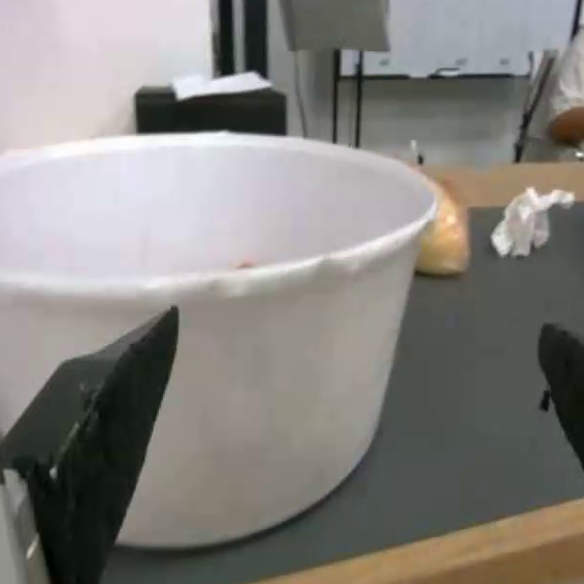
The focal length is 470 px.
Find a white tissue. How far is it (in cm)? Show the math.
Pixel: (521, 231)
Opposite edges: (507, 205), (548, 232)
Size in pixels = sqrt((548 - 507)^2 + (232 - 205)^2) = 49 px
Physical size: about 5.0 cm
Depth = focal length * physical size / size in pixels = 470 * 5.0 / 49 = 48.0 cm
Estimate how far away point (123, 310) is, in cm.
14.2
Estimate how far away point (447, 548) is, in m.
0.200
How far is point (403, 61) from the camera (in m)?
2.904
